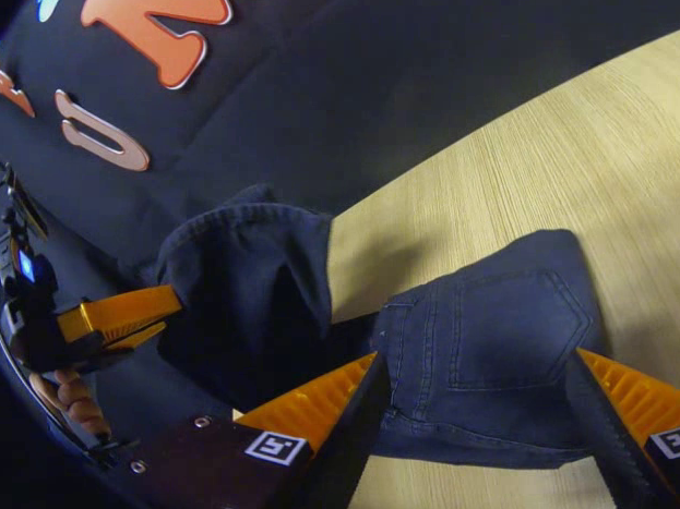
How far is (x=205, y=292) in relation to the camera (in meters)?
0.27

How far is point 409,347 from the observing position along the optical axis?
1.044ft

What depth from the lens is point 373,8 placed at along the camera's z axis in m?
0.30

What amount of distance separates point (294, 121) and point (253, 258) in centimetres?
28.1

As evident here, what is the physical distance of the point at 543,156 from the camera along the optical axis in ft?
1.09

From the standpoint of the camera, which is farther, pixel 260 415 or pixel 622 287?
pixel 622 287

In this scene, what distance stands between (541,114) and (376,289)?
34.9 centimetres

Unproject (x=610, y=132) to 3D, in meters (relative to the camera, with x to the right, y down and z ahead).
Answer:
(0.284, -0.150, 0.267)

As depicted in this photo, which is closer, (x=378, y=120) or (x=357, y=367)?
(x=357, y=367)

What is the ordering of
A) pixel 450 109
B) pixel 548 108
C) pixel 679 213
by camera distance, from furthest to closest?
pixel 450 109 > pixel 548 108 > pixel 679 213

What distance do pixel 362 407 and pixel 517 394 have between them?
0.15m

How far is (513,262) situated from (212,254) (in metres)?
0.25

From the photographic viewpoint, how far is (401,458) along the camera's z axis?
0.992ft

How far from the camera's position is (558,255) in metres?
0.23

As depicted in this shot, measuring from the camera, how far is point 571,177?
289 millimetres

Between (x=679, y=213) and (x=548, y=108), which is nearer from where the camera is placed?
(x=679, y=213)

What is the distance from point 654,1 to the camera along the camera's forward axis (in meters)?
0.18

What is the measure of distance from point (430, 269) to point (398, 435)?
218 millimetres

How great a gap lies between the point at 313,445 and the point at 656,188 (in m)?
0.33

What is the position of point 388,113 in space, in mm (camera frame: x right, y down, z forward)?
(56, -219, 442)

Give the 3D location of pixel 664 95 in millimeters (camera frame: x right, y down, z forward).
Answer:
(347, -204, 219)

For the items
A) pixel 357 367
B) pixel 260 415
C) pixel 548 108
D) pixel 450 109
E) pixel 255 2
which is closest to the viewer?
pixel 260 415

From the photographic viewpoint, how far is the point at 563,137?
0.32 metres
